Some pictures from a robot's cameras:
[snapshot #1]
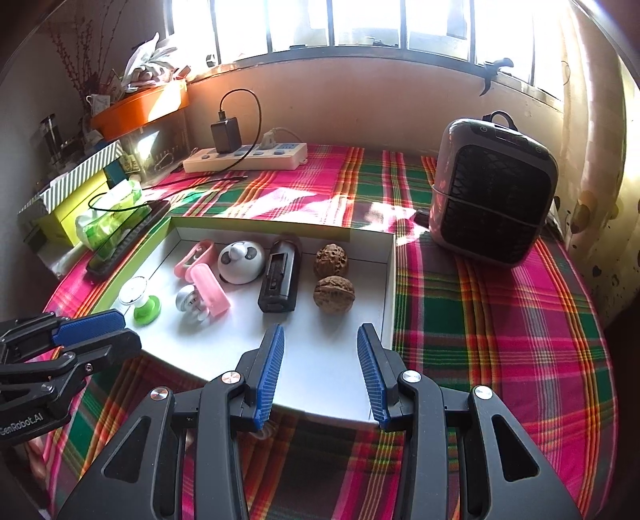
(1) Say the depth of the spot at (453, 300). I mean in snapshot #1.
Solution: around 18.6 cm
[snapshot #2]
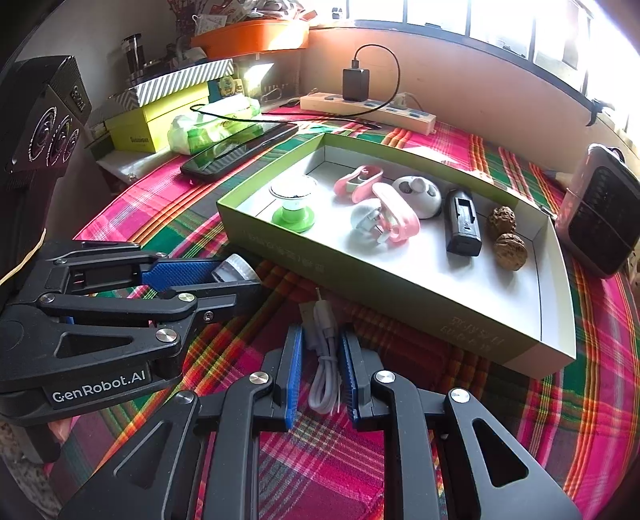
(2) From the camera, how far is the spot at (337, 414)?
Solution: around 10.3 cm
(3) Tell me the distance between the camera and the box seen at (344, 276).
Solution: around 12.8 cm
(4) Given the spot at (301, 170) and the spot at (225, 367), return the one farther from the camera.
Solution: the spot at (301, 170)
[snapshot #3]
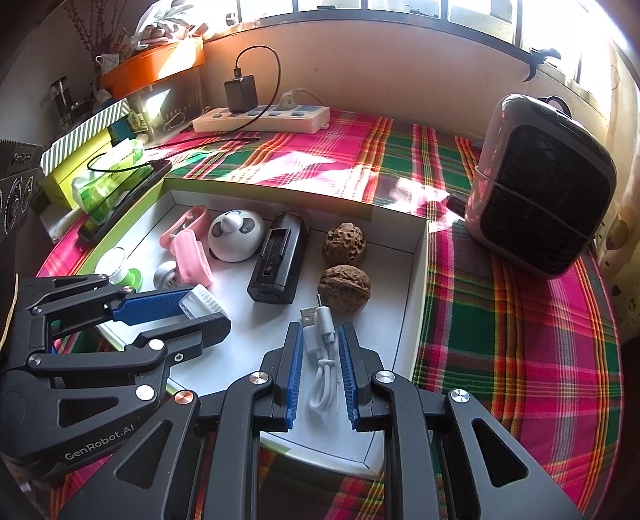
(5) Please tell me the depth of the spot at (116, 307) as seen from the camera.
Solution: around 10.0 cm
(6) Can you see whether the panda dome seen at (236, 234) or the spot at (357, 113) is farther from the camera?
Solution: the spot at (357, 113)
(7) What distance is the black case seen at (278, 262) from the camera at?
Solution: around 14.5 cm
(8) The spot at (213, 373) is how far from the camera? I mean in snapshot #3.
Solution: around 12.5 cm
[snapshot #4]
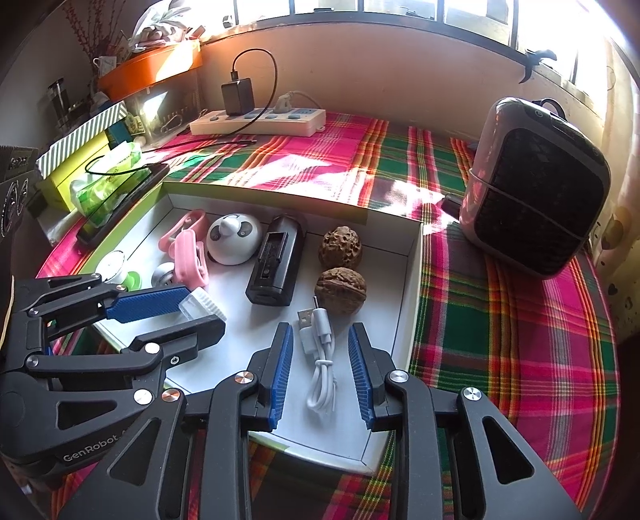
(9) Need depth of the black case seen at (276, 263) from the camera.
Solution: around 14.9 cm
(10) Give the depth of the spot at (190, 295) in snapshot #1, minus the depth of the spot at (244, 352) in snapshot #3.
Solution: 4.6 cm
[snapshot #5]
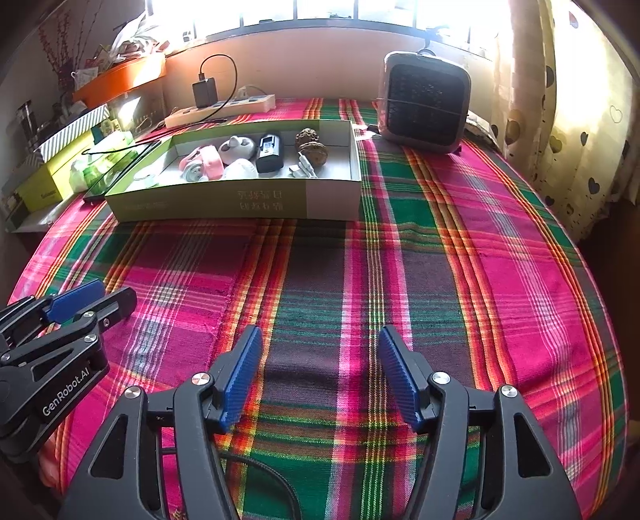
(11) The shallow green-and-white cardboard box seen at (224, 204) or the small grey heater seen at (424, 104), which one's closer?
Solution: the shallow green-and-white cardboard box
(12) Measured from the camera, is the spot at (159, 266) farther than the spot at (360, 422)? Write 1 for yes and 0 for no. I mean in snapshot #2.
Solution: 1
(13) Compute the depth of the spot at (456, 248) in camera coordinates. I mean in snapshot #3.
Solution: around 17.7 cm
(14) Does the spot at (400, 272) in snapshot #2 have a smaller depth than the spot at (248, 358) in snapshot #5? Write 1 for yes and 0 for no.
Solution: 0
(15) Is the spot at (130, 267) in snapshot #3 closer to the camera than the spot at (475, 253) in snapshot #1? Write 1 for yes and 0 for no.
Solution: 1
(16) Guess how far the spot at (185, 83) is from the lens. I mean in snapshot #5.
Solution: around 45.9 cm
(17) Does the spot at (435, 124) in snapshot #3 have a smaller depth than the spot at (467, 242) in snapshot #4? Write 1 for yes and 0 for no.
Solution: 0
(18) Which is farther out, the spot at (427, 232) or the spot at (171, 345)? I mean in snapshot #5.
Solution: the spot at (427, 232)
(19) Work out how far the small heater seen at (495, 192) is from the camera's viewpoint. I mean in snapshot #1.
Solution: around 15.9 cm
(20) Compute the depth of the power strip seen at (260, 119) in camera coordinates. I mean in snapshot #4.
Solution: around 32.6 cm
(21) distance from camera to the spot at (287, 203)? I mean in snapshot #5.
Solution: around 17.2 cm
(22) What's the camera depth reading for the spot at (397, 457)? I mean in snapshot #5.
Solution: around 8.4 cm
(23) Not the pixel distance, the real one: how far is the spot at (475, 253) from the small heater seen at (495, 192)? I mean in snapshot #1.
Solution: around 6.5 cm
